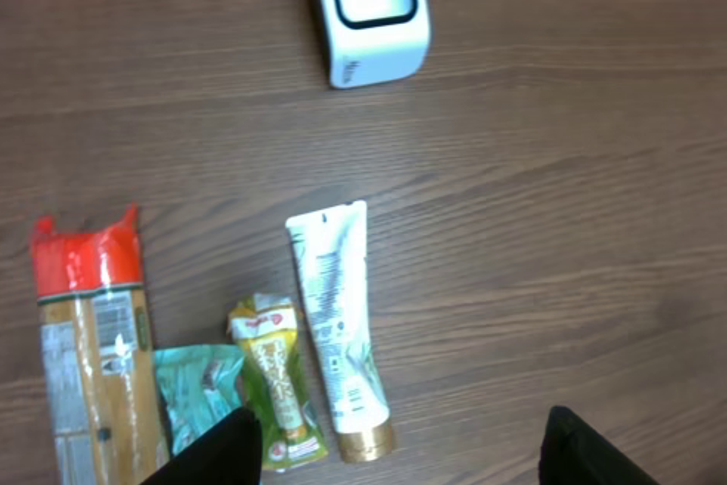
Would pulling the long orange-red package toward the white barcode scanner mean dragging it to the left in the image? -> no
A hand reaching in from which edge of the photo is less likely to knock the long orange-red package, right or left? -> right
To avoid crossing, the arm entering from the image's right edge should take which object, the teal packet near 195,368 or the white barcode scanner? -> the white barcode scanner
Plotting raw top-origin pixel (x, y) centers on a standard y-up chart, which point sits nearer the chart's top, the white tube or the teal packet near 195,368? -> the teal packet
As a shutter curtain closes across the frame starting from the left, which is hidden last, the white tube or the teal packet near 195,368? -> the white tube
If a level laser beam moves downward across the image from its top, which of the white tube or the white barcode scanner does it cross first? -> the white barcode scanner
